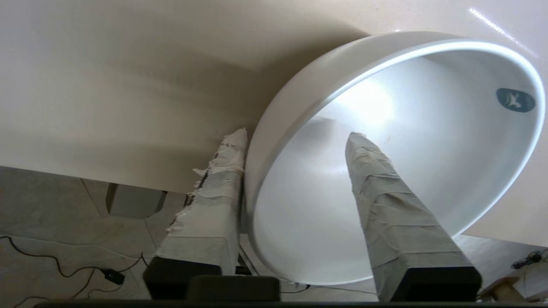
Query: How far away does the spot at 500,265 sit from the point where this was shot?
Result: 275.4 cm
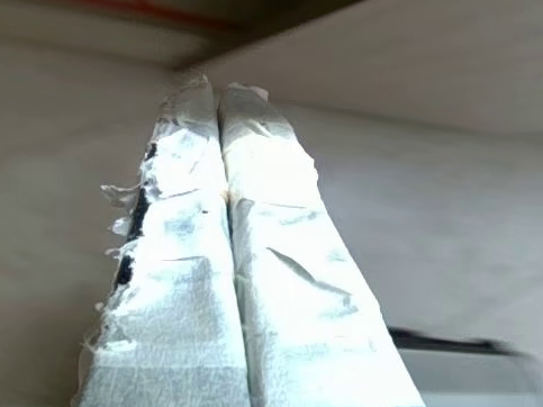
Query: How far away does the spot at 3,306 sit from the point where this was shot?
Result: 65.3 cm
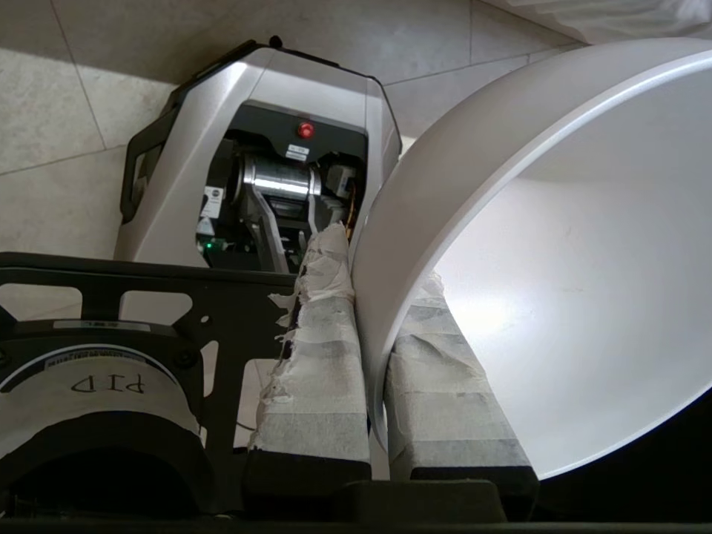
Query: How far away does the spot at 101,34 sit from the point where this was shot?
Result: 88.2 cm
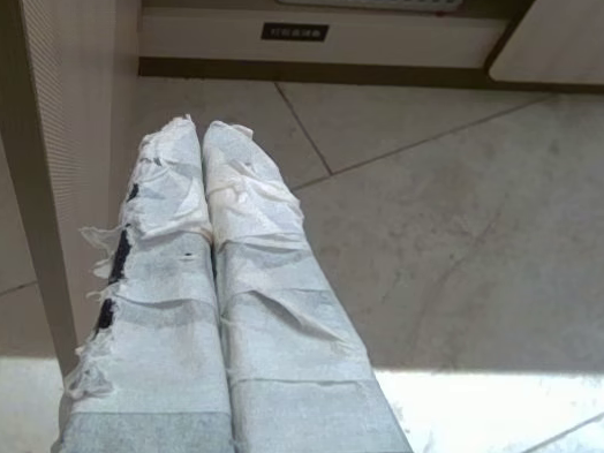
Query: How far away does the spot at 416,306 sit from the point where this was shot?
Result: 80.9 cm
